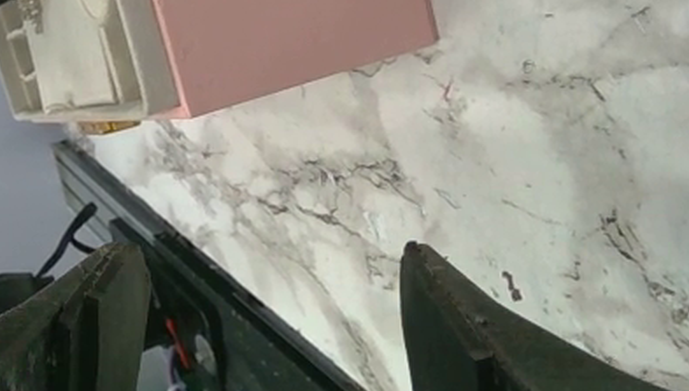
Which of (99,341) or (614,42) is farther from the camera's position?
(614,42)

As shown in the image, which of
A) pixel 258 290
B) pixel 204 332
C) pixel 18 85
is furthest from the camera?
pixel 204 332

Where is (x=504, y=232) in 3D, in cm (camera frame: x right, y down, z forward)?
(4.5, 1.0, 22.1)

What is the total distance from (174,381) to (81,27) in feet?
1.44

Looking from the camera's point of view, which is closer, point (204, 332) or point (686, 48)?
point (686, 48)

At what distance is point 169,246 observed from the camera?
517mm

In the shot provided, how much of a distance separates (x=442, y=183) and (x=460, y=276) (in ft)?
0.38

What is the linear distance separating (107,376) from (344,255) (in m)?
0.20

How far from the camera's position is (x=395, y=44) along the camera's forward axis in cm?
20.7

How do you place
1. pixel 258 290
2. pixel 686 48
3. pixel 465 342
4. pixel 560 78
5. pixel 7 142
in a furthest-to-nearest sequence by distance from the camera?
pixel 7 142 > pixel 258 290 > pixel 560 78 > pixel 686 48 > pixel 465 342

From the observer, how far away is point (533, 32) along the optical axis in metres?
0.19

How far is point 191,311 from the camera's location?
1.624ft

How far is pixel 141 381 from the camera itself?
0.72m

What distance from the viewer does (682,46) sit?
0.15m

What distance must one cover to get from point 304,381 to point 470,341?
0.31m

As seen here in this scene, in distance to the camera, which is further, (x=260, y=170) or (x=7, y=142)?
(x=7, y=142)

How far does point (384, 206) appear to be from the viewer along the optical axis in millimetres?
271

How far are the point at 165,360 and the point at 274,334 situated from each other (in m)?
0.24

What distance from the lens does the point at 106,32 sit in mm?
215

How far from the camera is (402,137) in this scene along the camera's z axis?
247mm

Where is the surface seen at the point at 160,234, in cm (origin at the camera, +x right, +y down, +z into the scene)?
(-13.0, 2.7, 52.8)

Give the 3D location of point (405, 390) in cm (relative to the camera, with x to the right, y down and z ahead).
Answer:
(2.3, 7.6, 30.2)

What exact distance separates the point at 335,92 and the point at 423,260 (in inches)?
5.96
